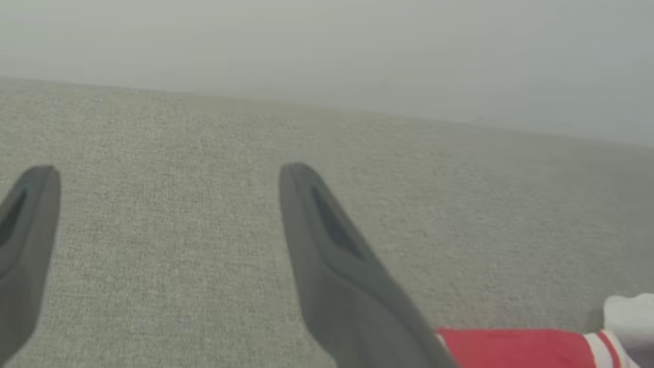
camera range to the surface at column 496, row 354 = 243 mm
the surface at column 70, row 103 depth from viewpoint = 357 mm
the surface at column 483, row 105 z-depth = 706 mm
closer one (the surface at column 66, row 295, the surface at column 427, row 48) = the surface at column 66, row 295
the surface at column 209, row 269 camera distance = 259 mm
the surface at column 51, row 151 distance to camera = 300 mm
